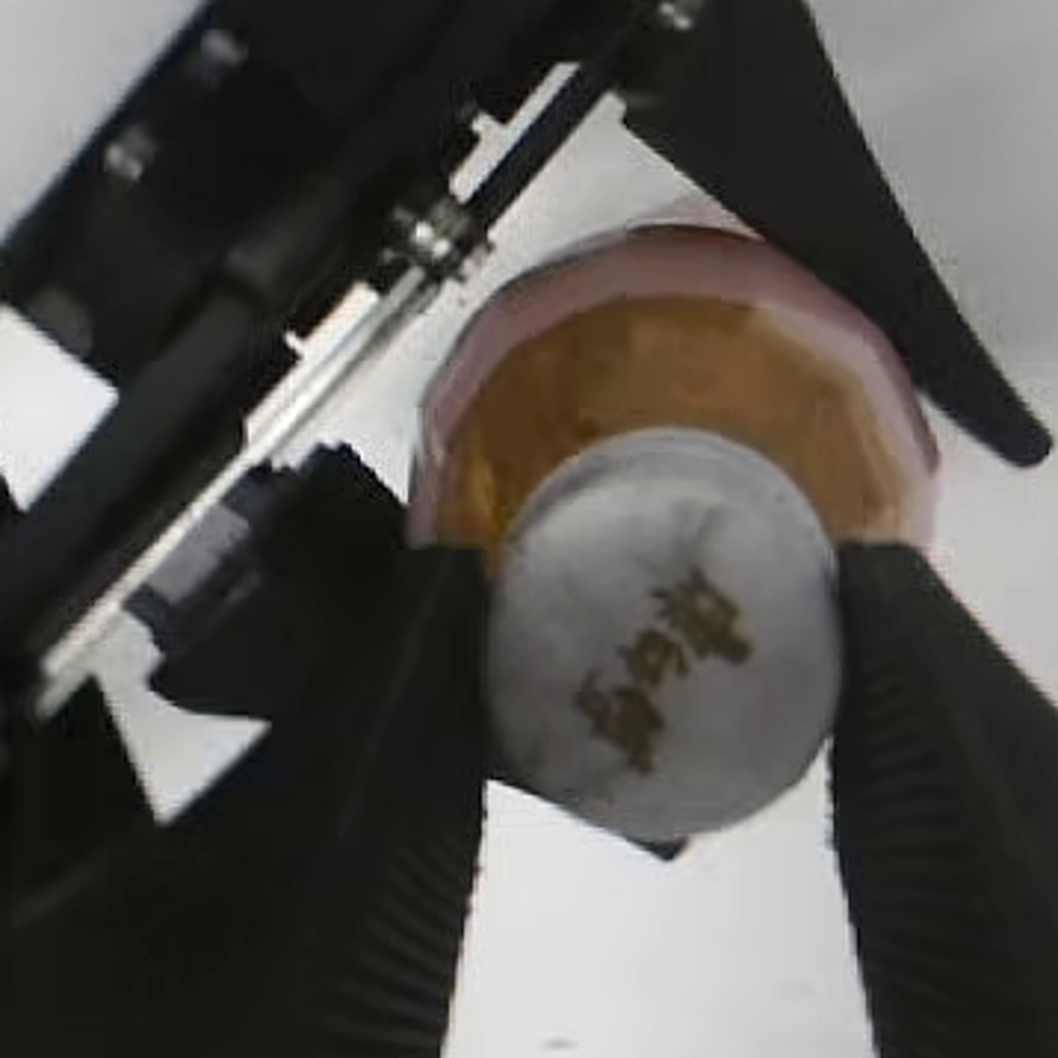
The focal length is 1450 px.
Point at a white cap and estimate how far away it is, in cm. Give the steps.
Location: (660, 630)
Endpoints: (663, 427), (663, 840)
Apparent size = 840 − 427 = 413 px
Actual size ≈ 3.1 cm
Distance from the camera = focal length × actual size / apparent size = 1450 × 3.1 / 413 = 10.9 cm
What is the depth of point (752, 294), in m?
0.148
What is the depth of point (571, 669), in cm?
10.5
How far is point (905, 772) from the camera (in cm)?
9.2
